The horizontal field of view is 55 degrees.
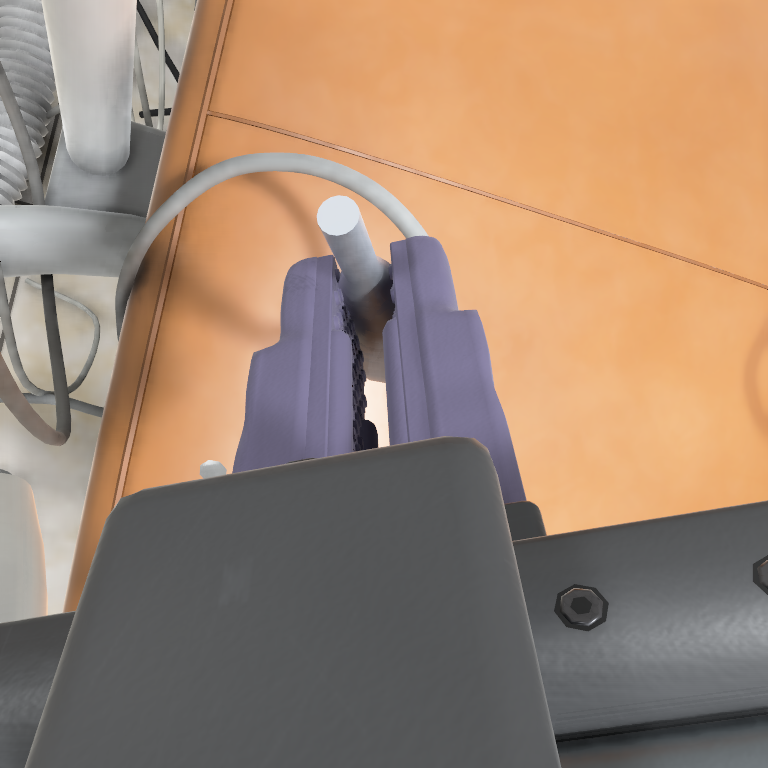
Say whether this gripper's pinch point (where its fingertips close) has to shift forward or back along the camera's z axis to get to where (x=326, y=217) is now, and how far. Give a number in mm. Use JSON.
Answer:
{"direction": "back", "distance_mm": 39}

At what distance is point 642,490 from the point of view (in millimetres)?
479

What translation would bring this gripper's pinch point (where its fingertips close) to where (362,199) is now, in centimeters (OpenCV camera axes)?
(-1.0, -8.5, 25.0)

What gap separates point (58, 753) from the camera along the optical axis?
43mm

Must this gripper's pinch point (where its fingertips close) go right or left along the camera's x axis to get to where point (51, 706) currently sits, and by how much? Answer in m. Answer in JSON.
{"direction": "left", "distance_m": 0.019}

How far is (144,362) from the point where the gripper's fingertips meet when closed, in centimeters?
26.4

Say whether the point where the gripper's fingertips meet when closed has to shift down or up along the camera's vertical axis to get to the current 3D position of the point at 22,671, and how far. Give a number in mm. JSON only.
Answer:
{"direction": "down", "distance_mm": 47}

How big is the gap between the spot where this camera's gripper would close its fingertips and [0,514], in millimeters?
129

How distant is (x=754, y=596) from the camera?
64 millimetres

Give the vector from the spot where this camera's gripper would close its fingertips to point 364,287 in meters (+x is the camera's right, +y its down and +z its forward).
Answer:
(-0.002, -0.001, -0.018)

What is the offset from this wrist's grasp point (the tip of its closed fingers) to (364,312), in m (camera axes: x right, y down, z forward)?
(-0.002, 0.003, -0.011)

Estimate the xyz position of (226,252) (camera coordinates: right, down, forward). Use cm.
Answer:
(-8.5, -7.1, 39.3)

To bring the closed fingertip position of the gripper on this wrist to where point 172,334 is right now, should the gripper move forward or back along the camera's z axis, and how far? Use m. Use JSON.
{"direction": "forward", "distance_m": 0.234}

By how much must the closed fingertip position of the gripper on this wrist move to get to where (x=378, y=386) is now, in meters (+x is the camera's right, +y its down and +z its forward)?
(-0.001, 0.019, 0.259)

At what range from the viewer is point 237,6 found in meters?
0.392

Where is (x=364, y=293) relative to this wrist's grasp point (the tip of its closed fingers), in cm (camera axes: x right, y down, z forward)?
(-0.2, 0.0, -1.6)

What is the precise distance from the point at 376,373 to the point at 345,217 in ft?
0.195

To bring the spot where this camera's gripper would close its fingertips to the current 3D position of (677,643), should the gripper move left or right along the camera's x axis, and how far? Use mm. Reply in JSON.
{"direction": "right", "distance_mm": 27}
